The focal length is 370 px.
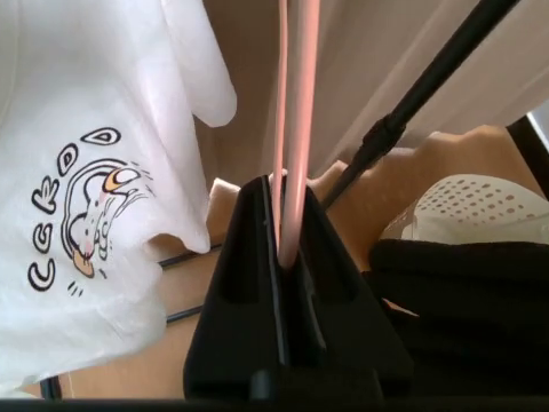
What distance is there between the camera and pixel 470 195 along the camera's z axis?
1.10 metres

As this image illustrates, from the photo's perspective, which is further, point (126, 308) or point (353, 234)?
point (353, 234)

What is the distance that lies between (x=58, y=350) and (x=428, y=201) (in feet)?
3.51

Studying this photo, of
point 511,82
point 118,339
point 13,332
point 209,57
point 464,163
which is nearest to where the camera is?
point 13,332

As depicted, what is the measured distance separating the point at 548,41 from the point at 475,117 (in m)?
0.42

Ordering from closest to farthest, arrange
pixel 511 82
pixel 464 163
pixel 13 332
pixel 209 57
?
pixel 13 332, pixel 209 57, pixel 511 82, pixel 464 163

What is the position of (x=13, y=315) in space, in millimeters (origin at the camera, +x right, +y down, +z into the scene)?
(-214, 90, 288)

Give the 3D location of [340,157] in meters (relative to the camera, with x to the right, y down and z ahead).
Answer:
(0.204, -0.151, 1.172)

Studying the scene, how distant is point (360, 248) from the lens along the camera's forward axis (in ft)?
4.06

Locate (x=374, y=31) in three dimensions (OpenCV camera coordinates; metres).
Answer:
(0.163, -0.285, 0.617)

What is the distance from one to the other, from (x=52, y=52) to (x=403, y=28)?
54.5 cm

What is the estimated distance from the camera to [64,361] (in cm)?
40.1

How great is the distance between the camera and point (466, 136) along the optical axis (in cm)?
143.8

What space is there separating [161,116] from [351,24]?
39.0 cm

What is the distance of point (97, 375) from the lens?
1041mm

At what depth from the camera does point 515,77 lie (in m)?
1.03

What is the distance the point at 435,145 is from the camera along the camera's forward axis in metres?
1.41

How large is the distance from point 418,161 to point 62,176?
1278mm

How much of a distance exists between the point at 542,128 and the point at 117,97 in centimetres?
148.2

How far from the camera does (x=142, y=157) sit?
15.36 inches

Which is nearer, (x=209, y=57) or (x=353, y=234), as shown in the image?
(x=209, y=57)

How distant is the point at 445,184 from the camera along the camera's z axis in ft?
3.40

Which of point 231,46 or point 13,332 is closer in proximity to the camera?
point 13,332
